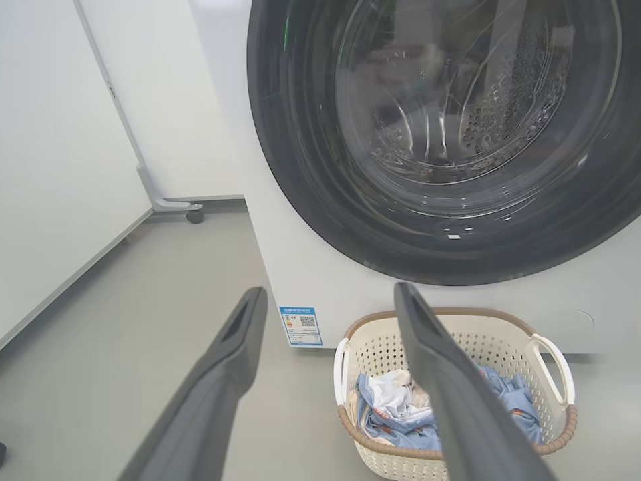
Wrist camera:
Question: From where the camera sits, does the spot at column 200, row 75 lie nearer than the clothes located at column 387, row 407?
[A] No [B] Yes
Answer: A

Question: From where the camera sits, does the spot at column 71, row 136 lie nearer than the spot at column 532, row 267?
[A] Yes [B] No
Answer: B

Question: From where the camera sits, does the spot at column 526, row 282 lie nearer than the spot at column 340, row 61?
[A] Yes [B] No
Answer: B

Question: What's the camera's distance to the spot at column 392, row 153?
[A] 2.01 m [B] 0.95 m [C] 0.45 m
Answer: C

